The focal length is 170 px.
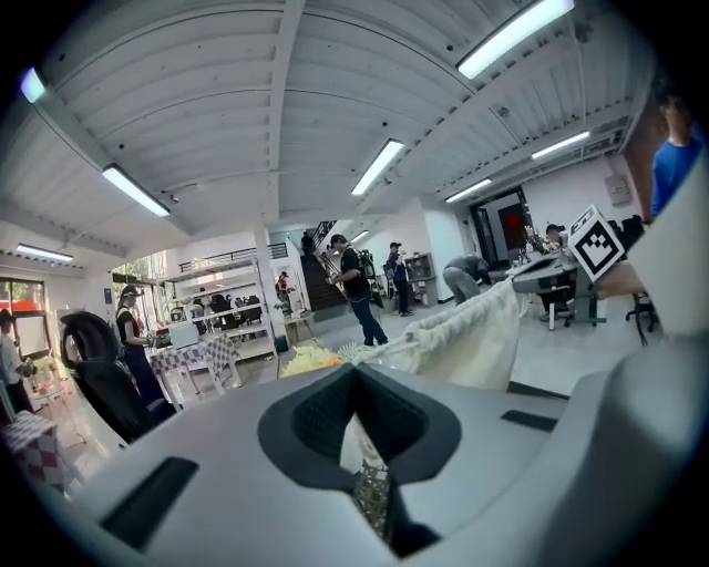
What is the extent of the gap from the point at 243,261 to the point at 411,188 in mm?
3933

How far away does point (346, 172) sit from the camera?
2.48 meters

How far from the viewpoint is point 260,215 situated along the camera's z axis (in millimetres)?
3194

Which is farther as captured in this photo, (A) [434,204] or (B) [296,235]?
(B) [296,235]

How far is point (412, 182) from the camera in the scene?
3196 mm

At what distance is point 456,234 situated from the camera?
4.28 meters

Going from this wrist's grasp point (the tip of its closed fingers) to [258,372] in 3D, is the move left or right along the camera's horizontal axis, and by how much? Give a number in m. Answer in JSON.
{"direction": "left", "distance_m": 1.441}

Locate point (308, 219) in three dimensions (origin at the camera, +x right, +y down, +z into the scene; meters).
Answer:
(-0.991, -1.428, 3.618)

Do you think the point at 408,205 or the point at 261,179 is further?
the point at 408,205

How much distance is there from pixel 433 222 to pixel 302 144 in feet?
11.56

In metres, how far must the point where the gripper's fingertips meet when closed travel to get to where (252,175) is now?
2.64

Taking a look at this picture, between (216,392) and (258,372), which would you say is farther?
(258,372)

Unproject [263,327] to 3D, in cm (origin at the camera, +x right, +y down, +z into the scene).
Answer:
(-154.5, 79.0, 265.5)

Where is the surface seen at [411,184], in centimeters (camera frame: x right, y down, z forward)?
(133.3, -218.8, 329.8)

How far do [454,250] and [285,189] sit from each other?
439.4 cm

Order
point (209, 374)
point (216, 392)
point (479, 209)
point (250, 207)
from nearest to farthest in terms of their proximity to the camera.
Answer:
point (216, 392) → point (209, 374) → point (250, 207) → point (479, 209)

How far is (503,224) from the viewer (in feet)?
13.76

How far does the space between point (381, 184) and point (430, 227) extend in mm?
1713

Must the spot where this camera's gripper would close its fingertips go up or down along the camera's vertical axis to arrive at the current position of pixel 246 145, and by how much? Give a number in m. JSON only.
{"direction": "up", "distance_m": 1.654}

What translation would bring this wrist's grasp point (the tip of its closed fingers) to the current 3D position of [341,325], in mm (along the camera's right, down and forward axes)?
(-255, 999, 3875)

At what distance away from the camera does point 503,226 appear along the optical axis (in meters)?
4.20

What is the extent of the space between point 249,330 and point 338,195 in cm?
311.8

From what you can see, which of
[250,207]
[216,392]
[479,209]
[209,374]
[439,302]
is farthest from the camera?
[479,209]

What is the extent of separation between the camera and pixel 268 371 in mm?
2205

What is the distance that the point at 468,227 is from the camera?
179.74 inches

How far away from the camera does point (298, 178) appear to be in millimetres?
2388

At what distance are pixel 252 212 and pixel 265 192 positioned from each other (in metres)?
0.74
